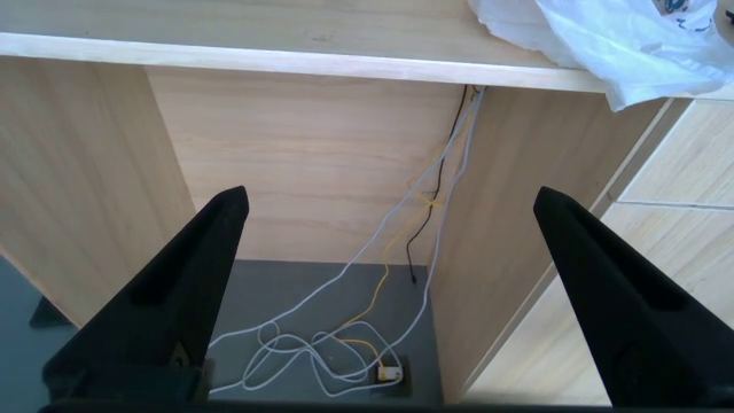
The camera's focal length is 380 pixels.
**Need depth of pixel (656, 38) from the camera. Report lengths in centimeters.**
27.8 centimeters

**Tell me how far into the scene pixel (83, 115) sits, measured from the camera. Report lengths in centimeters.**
63.4 centimeters

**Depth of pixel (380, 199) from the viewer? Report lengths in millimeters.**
1088 millimeters

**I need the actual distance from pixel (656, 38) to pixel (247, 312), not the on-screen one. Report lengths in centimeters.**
115.8 centimeters

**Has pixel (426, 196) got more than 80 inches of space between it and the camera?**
No

